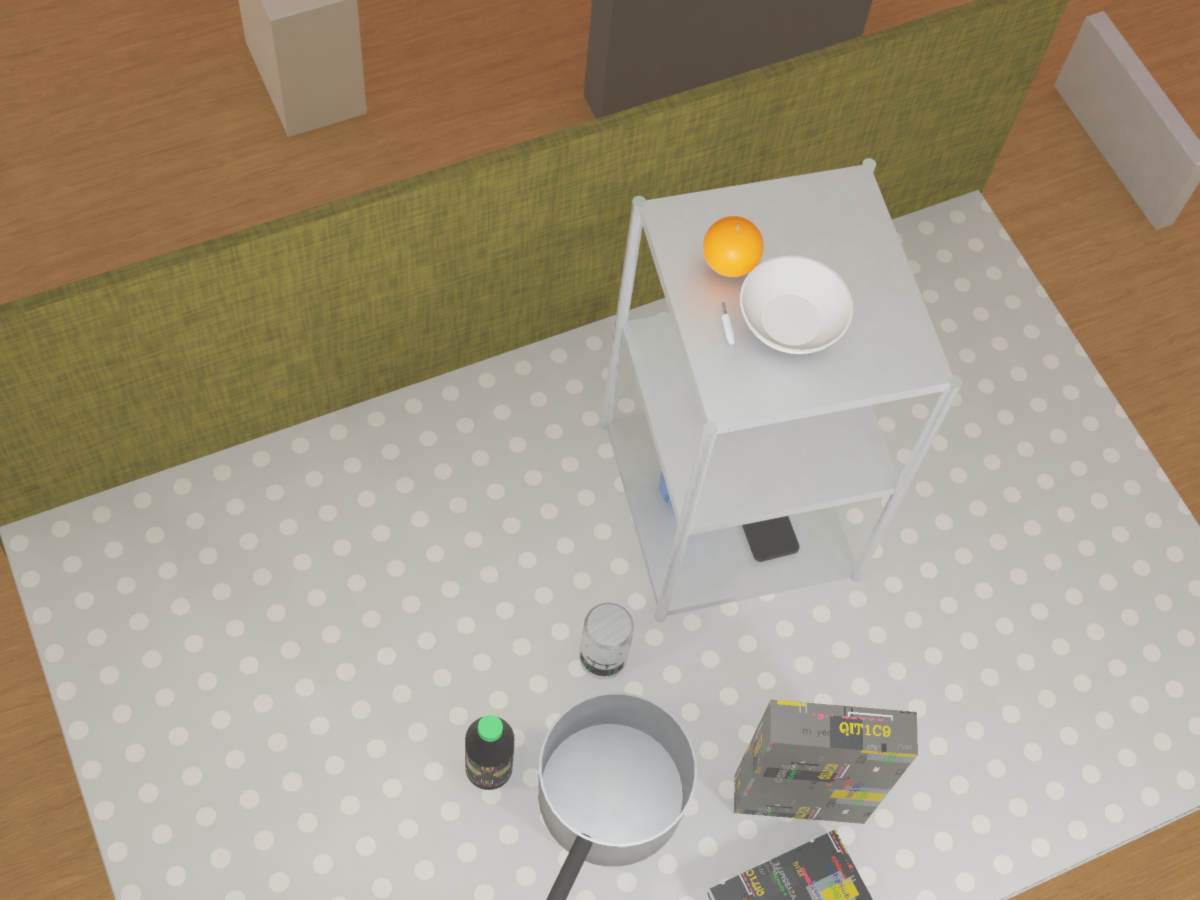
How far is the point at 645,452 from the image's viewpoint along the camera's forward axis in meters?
2.428

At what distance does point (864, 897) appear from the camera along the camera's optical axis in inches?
84.21

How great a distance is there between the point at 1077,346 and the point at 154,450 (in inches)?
54.83

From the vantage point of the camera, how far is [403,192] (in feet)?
6.757

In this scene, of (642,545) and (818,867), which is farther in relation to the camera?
(642,545)

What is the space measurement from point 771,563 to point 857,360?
0.536m

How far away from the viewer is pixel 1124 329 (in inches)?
135.78

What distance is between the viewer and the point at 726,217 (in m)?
1.906

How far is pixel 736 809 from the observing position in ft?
7.183

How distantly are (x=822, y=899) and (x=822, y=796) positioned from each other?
0.137m

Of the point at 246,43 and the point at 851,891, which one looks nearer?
the point at 851,891

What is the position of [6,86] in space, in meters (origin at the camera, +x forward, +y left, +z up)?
(3.542, 1.258, 0.770)

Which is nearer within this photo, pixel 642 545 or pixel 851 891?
pixel 851 891

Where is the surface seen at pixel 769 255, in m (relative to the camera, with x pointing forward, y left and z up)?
(1.952, -0.198, 0.227)

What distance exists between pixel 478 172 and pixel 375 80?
162.9 centimetres

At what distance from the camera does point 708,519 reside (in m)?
2.086

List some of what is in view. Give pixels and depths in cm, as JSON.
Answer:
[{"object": "pot", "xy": [613, 782], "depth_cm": 221.0}, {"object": "bowl", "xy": [796, 304], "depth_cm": 191.8}]

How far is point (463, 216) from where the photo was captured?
215.7cm
